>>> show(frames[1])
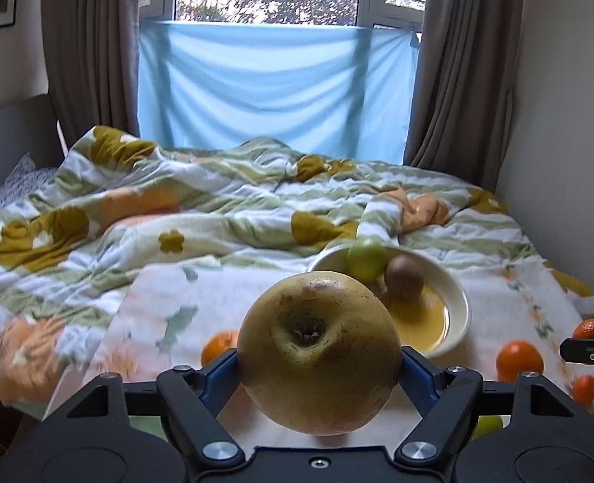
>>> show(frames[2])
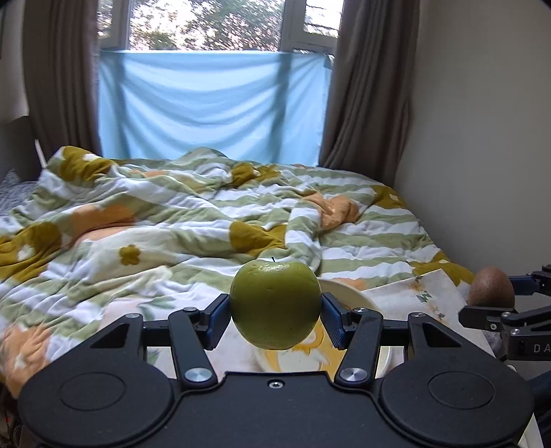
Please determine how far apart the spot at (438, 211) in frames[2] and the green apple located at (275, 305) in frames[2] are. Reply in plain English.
Somewhere around 119.1 centimeters.
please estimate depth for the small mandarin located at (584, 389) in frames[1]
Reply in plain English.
Its depth is about 25.1 centimeters.
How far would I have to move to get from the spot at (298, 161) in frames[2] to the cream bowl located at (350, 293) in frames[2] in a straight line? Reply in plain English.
Around 128.9 centimeters.
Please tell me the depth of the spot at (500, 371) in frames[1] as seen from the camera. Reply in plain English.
Maybe 29.1 centimeters.
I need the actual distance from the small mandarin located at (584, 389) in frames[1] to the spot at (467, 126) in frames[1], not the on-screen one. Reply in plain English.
approx 135.6 centimeters
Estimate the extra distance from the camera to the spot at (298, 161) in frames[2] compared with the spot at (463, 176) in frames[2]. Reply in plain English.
70.4 centimeters farther.
